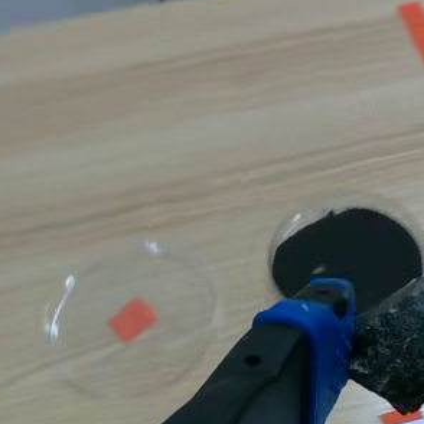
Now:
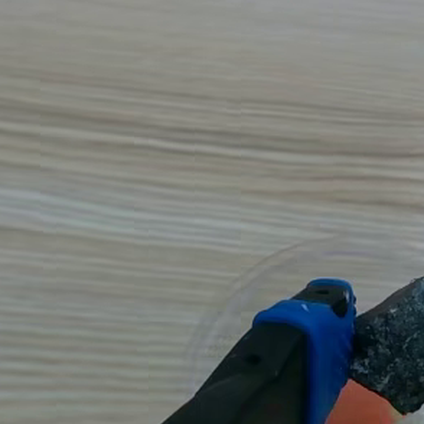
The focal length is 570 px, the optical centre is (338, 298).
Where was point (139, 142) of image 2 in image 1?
out of view
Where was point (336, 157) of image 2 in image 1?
[101, 206]
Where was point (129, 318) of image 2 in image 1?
[6, 312]
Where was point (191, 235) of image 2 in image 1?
[31, 265]
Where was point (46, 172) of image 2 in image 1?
out of view
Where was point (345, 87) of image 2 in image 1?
[99, 173]
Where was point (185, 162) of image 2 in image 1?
[21, 233]
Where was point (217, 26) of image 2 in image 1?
[24, 166]
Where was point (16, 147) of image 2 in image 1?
out of view
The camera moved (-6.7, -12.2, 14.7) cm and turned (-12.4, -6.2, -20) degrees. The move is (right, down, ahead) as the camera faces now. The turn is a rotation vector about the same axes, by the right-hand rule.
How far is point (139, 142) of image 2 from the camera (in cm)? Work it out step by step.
Same point in image 1: out of view, so can't triangulate
Estimated depth ≈ 18.6 cm
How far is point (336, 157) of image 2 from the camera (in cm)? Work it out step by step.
Same point in image 1: (101, 206)
Lens distortion: small
Without the rotation = (101, 206) rotated by (12.4, 6.2, 20) degrees = (223, 11)
Parallax in y = 11 - 157 = -146 px
Pixels from centre = 11 - 298 = -287 px
Depth = (focal length · move down - pixels from centre · move ahead) / parallax = (570 · (-12.2) - (-287) · 14.7) / (-146) = (-6954 - (-4218.9)) / (-146) = -2735.1 / (-146) = 18.7 cm
